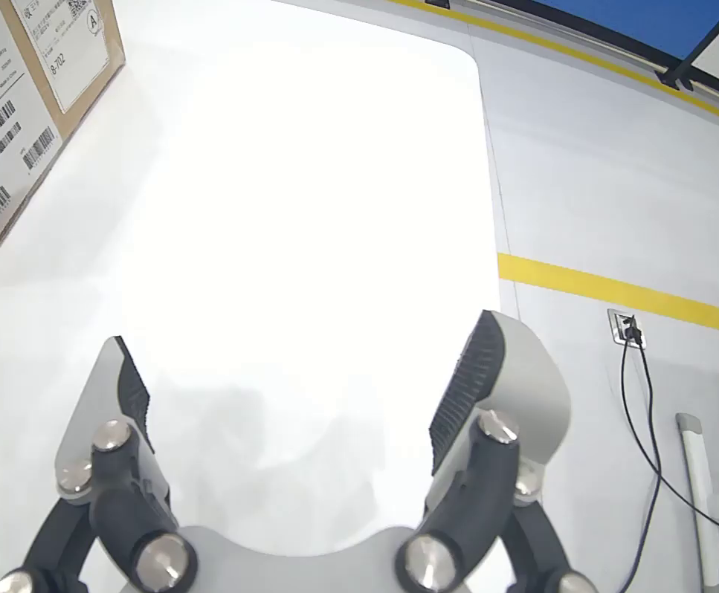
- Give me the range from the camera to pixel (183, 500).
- It's roughly 15.9 cm from the lens.
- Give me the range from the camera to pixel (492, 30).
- It's roughly 191.4 cm from the lens.
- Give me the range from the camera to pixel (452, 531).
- It's roughly 6.3 cm from the lens.
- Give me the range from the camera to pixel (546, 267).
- It's roughly 111.6 cm from the lens.
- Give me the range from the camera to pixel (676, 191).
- It's roughly 161.7 cm from the lens.
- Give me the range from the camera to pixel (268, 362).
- It's roughly 19.9 cm from the lens.
